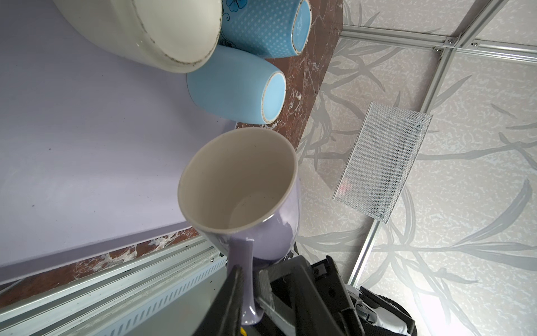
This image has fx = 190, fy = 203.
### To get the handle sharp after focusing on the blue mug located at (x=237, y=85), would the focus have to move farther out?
No.

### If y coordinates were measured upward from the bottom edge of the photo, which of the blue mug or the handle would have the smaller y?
The handle.

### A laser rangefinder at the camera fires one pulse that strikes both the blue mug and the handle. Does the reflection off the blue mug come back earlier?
No.

